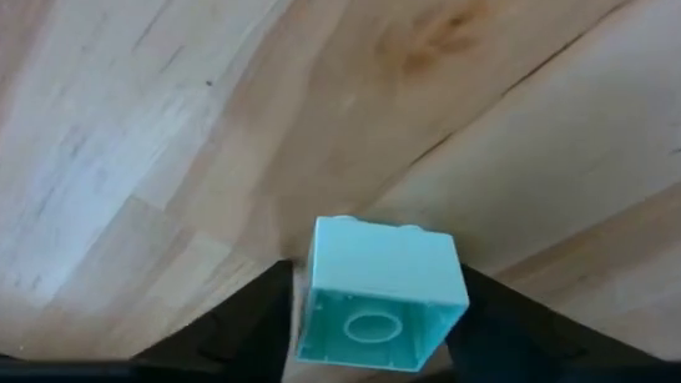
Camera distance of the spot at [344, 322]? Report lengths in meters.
I'd say 0.086m.
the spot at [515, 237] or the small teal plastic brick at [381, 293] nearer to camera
The small teal plastic brick at [381, 293], it seems.
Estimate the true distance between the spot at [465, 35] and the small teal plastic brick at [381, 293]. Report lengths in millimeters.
Around 48mm.
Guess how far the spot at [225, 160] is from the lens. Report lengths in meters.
Depth: 0.086m.
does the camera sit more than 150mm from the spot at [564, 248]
No.
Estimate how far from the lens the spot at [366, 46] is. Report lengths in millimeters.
Roughly 69mm.
